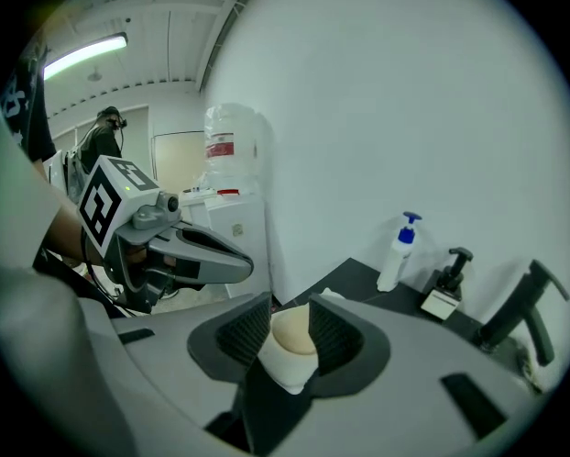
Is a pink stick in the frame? no
Is the distance from the camera to pixel column 266, row 276 greater than the distance to pixel column 367, row 295? yes
Depth to the blue-capped pump bottle at column 398, row 254, please. 210mm
